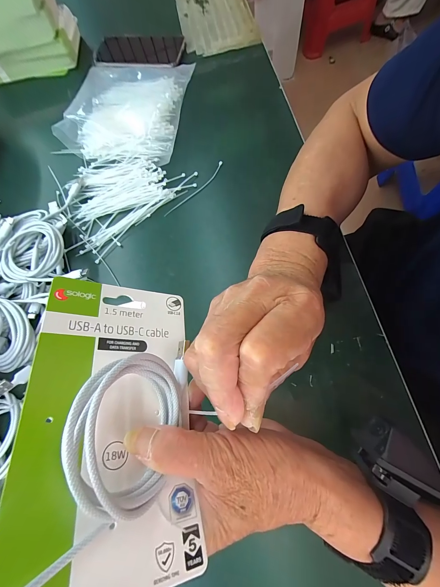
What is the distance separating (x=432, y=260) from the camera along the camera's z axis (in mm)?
276

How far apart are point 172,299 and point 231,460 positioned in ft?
0.423

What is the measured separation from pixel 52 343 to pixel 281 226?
20.4 centimetres

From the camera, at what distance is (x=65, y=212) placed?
1.213 feet

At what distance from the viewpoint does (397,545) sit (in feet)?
0.508

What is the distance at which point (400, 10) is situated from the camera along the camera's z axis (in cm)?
109.3

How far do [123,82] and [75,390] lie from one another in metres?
0.485

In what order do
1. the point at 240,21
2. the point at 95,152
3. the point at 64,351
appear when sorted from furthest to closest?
the point at 240,21
the point at 95,152
the point at 64,351

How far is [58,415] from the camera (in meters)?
0.147

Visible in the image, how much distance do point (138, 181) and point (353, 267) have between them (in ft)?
1.030

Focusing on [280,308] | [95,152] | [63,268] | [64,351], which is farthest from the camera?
[95,152]

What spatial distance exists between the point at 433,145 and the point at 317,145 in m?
0.104

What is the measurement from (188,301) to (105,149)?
268 millimetres

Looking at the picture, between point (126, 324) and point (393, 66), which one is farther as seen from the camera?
point (393, 66)

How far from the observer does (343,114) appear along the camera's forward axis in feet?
0.908

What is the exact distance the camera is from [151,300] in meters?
0.215

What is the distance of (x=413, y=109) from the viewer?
229 mm

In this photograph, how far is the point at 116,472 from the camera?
5.73 inches

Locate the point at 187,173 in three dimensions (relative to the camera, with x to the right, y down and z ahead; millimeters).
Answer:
(-47, -175, 371)

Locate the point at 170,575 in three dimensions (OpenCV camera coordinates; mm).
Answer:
(-26, 147, 131)

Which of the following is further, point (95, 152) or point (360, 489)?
point (95, 152)

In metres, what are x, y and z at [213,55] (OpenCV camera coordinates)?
(-0.011, -0.394, 0.424)

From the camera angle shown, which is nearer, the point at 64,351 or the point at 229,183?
the point at 64,351
